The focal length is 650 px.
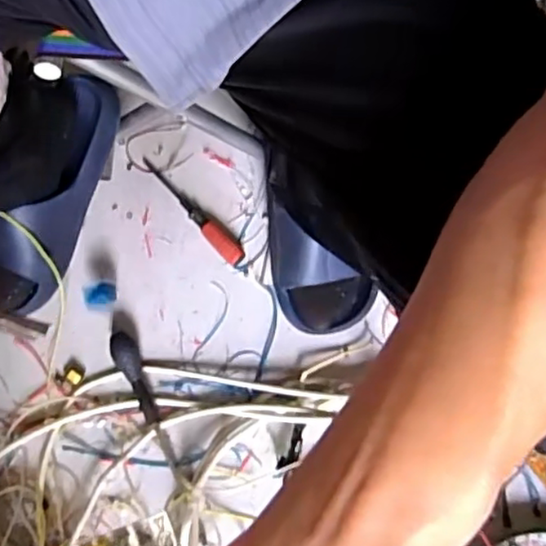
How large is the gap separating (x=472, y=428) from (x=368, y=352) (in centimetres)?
47.8

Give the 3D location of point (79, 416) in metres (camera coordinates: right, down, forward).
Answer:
(-0.207, 0.151, 0.682)

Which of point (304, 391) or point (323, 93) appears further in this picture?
point (304, 391)

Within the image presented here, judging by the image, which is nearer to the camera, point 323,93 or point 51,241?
point 323,93

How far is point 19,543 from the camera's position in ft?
2.097

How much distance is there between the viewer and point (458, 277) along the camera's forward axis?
0.864ft

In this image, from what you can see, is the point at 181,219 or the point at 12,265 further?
the point at 181,219

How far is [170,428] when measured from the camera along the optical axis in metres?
0.690

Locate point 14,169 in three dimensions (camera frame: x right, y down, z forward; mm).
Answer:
(-251, -100, 593)

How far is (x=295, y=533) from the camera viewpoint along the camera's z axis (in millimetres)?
257

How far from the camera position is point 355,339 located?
72.6 centimetres

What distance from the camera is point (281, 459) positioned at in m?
0.677

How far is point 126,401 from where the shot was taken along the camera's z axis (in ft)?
2.253

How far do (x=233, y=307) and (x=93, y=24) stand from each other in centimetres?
37.4

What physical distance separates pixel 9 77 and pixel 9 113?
0.035 m

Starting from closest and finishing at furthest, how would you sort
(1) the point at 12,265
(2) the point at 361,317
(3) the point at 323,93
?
(3) the point at 323,93 < (1) the point at 12,265 < (2) the point at 361,317

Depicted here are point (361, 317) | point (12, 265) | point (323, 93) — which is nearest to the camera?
point (323, 93)

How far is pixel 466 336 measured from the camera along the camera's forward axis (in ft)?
0.829

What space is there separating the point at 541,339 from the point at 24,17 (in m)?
0.378

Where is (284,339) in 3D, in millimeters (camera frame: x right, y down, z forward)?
(9, 70, 721)

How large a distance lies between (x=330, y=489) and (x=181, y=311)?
1.581ft

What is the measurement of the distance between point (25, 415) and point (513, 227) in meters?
0.575

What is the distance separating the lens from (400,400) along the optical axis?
0.258 meters
